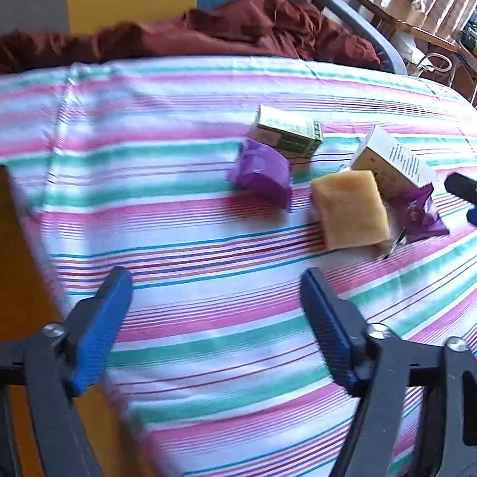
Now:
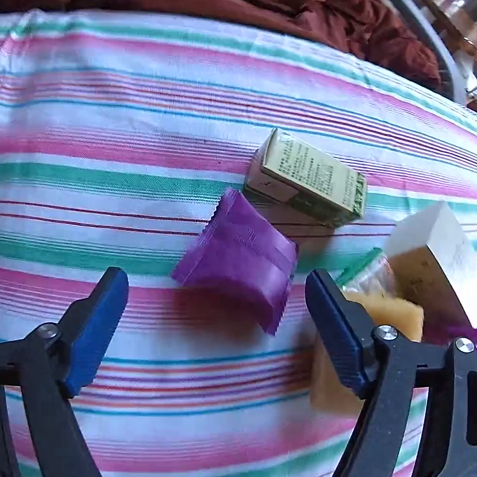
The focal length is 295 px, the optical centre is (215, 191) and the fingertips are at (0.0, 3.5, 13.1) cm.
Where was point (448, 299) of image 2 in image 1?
[399, 180]
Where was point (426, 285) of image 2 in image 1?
[380, 176]
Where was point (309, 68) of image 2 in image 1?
[272, 74]
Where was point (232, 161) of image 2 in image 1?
[239, 131]
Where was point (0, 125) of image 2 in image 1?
[88, 133]
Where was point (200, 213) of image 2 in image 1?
[231, 158]
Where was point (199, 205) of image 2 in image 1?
[229, 154]
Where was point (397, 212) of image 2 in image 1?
[352, 146]
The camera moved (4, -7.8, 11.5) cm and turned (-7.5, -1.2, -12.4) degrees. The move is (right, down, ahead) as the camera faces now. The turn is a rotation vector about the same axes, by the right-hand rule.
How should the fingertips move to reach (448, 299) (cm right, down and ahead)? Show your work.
In image 1: (399, 180)
Lens distortion: too large to triangulate
Estimated depth ≈ 14.2 cm
Right of the camera ≈ 15.8 cm
Down from the camera ≈ 7.3 cm
Offset = (right, down, depth) - fingertips = (15.8, 7.3, 14.2) - (0.0, 3.5, 13.1) = (15.8, 3.8, 1.1) cm
Between the fingers? no
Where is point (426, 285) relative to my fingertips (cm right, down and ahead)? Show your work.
In image 1: (380, 176)
Lens distortion: too large to triangulate
Estimated depth ≈ 15.4 cm
Right of the camera ≈ 14.3 cm
Down from the camera ≈ 6.4 cm
Offset = (right, down, depth) - fingertips = (14.3, 6.4, 15.4) - (0.0, 3.5, 13.1) = (14.3, 2.9, 2.3) cm
Between the fingers? no
